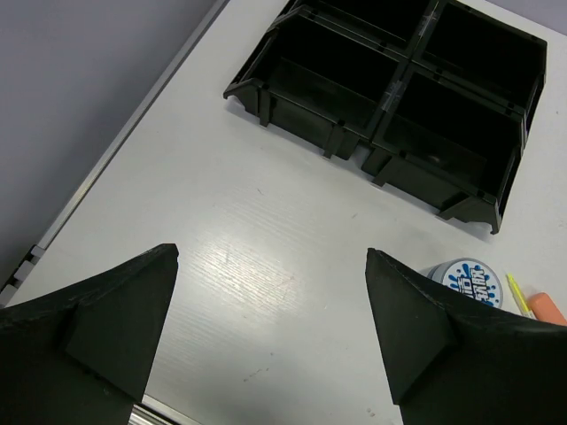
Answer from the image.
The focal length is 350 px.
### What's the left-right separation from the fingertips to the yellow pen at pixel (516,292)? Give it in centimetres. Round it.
Right: 28 cm

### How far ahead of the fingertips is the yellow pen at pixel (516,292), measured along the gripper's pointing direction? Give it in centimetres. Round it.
About 11 cm

